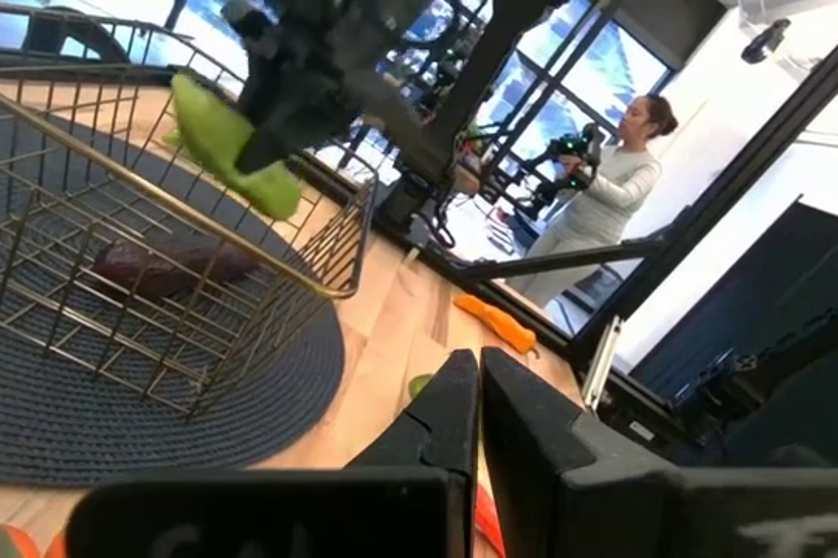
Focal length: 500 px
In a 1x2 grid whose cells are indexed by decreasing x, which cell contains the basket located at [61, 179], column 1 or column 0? Column 1.
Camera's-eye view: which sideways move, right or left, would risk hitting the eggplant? Left.
